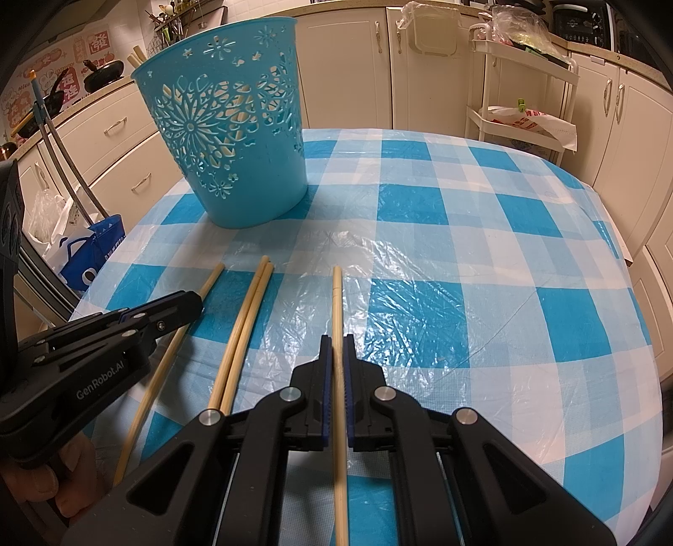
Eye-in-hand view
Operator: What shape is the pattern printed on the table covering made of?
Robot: Squares
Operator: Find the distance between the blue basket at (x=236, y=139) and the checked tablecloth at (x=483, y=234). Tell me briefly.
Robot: My estimate is 19.2 cm.
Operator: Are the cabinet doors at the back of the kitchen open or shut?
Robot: The cabinet doors at the back are shut.
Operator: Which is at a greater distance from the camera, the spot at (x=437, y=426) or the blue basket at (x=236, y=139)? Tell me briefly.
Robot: The blue basket at (x=236, y=139) is the more distant one.
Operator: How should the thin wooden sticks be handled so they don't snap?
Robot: Grip gently and avoid bending them.
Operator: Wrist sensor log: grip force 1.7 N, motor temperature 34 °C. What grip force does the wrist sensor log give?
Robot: 1.7 N
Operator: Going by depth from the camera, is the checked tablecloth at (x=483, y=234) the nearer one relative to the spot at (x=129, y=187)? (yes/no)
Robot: yes
